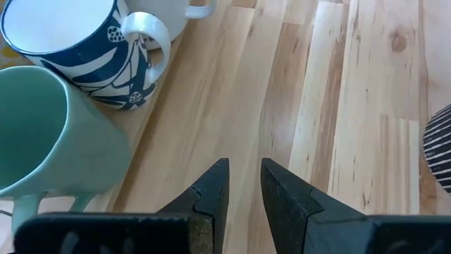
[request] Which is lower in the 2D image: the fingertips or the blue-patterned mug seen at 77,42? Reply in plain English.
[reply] In the 2D image, the fingertips appear lower than the blue-patterned mug seen at 77,42.
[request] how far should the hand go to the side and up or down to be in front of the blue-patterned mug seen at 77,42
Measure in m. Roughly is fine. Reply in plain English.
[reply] You point straight at the blue-patterned mug seen at 77,42 after moving 0.11 metres left and 0.06 metres up.
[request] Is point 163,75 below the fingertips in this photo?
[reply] No.
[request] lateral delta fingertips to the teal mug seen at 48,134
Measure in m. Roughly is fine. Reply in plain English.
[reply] Measured left/right from the fingertips, the teal mug seen at 48,134 sits 0.17 metres left.
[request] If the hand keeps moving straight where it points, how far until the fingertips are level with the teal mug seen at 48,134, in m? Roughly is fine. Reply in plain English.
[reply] The remaining forward travel before the fingers are even with the teal mug seen at 48,134 is 0.09 metres.
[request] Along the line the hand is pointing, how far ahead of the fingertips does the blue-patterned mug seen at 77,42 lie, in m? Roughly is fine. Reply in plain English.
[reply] The gripper's remaining advance to be level with the blue-patterned mug seen at 77,42 is 0.06 metres.
